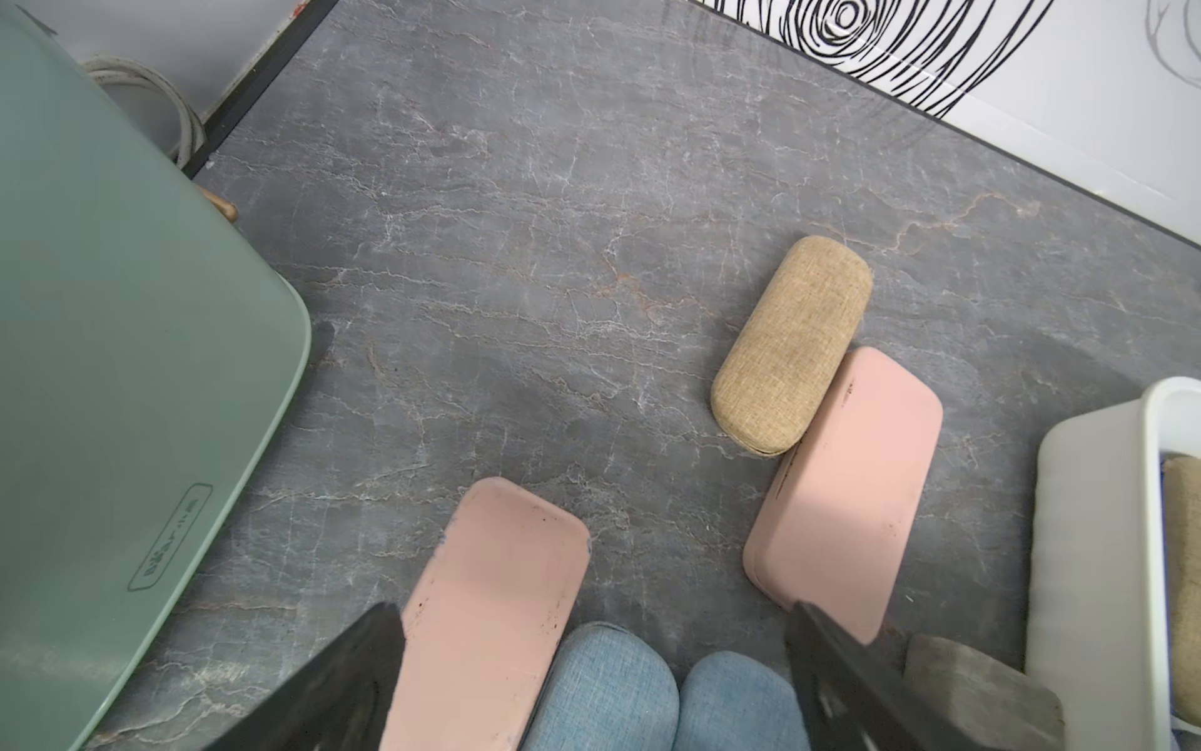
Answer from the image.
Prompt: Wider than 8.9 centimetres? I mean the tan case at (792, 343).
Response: No.

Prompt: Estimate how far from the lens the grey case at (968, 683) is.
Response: I'd say 217 millimetres.

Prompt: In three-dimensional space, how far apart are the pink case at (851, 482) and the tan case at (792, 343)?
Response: Best guess: 81 millimetres.

